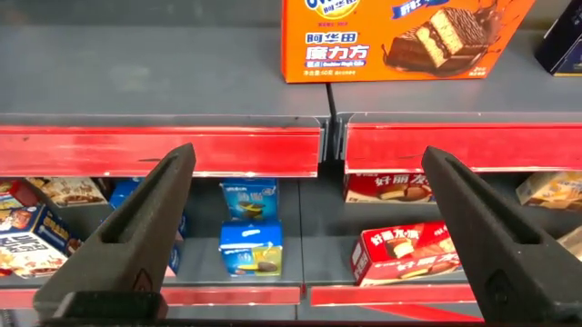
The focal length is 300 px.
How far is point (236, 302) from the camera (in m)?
0.575
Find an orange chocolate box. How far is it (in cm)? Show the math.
Location: (399, 36)
Edge pixels: (281, 41), (508, 41)
Span in the image = 508 - 281 = 227 px
Physical span ≈ 17.5 cm
Depth = focal length × physical span / span in the image = 300 × 17.5 / 227 = 23.1 cm
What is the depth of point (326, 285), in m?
0.555
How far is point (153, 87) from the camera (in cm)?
24.6
